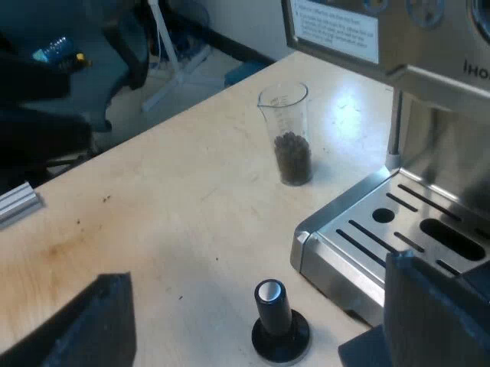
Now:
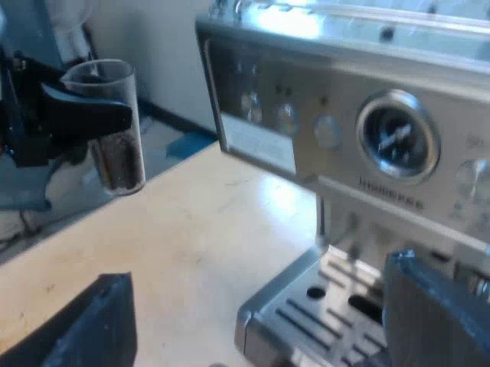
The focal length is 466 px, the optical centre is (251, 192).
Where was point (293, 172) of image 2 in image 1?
[374, 63]
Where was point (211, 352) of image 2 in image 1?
[265, 270]
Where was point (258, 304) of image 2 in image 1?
[317, 224]
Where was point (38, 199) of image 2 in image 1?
[99, 120]
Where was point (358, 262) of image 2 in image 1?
[433, 187]
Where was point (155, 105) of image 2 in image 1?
[215, 32]
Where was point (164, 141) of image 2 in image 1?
[223, 69]
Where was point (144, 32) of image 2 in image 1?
out of view
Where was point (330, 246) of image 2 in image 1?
[401, 169]
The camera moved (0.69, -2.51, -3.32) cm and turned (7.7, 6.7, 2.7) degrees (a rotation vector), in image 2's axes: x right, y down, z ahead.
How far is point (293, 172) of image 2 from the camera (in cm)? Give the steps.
Match in image 1: (374, 63)
Lens distortion: small
Corrected for the turn = (374, 63) rotated by (-7.7, -6.7, -2.7) degrees = (310, 126)
Disparity in y = 126 − 172 = -46 px
Pixels from centre = 126 − 192 = -66 px
Depth = (focal length × move down − pixels from centre × move ahead) / disparity = (466 × (-2.51) − (-66) × (-3.32)) / (-46) = (-1169.66 − 219.12) / (-46) = -1388.78 / (-46) = 30.2 cm
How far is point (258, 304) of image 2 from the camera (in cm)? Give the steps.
Match in image 1: (317, 224)
Lens distortion: small
Corrected for the turn = (317, 224) rotated by (-7.7, -6.7, -2.7) degrees = (266, 285)
Disparity in y = 285 − 304 = -19 px
Pixels from centre = 285 − 192 = 93 px
Depth = (focal length × move down − pixels from centre × move ahead) / disparity = (466 × (-2.51) − 93 × (-3.32)) / (-19) = (-1169.66 − (-308.76)) / (-19) = -860.9 / (-19) = 45.3 cm
